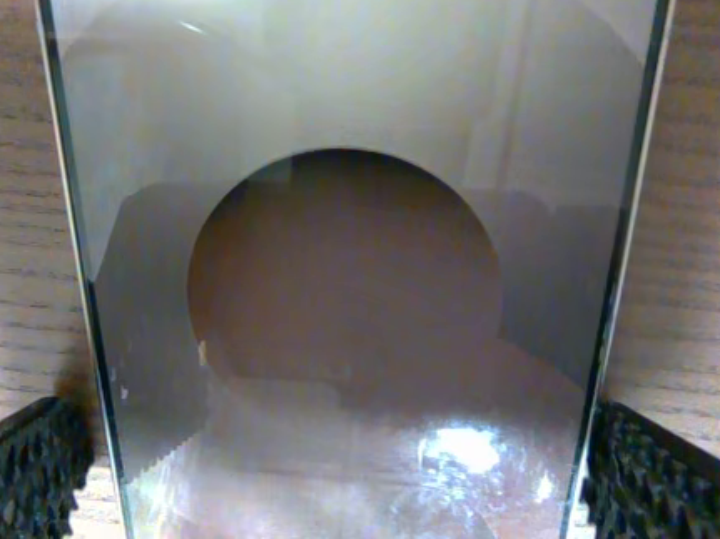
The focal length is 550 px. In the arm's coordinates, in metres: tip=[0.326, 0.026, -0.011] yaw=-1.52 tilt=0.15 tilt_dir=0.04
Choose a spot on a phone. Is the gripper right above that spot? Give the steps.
Phone: at (353, 107)
Where the gripper would land: (339, 431)
Error right in the image ≈ 0.002 m
Error up in the image ≈ 0.056 m
Image right, in the arm's axes = (cos(yaw), sin(yaw)) = (cos(-1.52), sin(-1.52)) = (0.051, -0.999)
Image up, in the arm's axes = (-sin(yaw), cos(yaw)) = (0.999, 0.051)
Move = error right × image right + error up × image up = 0.002 × (0.051, -0.999) + 0.056 × (0.999, 0.051) = (0.056, 0.001) m
Target = tip + move = (0.326, 0.026) + (0.056, 0.001) = (0.382, 0.027) m
Distance to move = √(0.056² + 0.001²) = 0.056 m
Lined up (within 0.02 m)? 0.056 ≥ 0.02, so no
